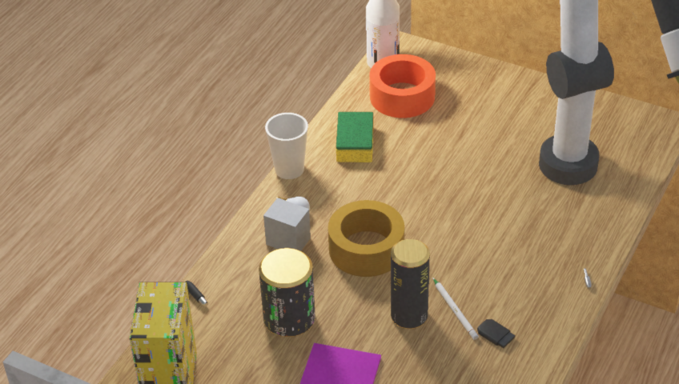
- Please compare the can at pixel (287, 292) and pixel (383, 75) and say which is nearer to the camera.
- the can at pixel (287, 292)
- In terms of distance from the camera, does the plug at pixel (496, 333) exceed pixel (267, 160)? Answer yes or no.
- no
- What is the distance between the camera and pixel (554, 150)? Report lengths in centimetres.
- about 215cm
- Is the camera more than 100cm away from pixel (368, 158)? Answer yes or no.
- yes
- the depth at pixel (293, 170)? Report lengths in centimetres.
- about 216cm
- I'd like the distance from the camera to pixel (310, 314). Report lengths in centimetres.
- about 193cm
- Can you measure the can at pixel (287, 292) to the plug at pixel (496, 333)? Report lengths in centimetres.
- about 30cm
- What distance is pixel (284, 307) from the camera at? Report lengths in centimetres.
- about 189cm
